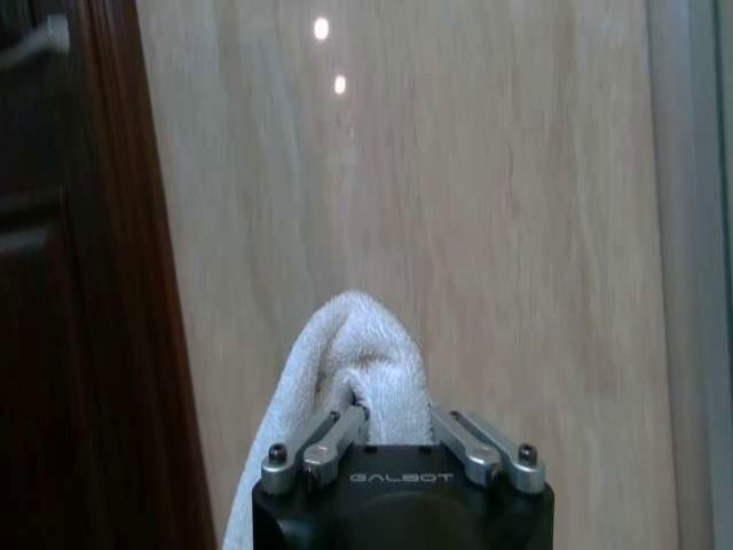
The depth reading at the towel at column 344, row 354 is 17.9 centimetres.
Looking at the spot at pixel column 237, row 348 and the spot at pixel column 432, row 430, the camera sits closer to the spot at pixel column 432, row 430.
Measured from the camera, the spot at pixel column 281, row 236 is 32.5 centimetres away.
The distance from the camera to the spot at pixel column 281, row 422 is 16.7 centimetres.
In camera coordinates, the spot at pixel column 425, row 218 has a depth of 31.8 centimetres.
